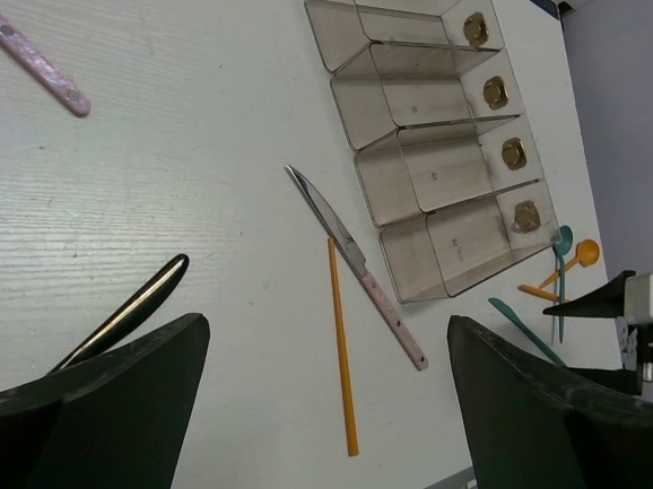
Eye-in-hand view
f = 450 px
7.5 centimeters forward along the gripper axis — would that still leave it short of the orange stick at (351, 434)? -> No.
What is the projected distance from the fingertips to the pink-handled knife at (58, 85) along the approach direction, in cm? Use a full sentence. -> Along the tool axis, the pink-handled knife at (58, 85) sits beyond the tool tip by 19 centimeters.
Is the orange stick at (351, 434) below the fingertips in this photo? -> Yes.
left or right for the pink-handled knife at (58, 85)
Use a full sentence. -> To bring the tool in line with the pink-handled knife at (58, 85), nudge it left.
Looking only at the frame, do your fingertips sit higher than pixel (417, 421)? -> Yes.
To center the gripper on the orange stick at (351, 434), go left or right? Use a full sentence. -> To reach the orange stick at (351, 434), the hand has to go right.
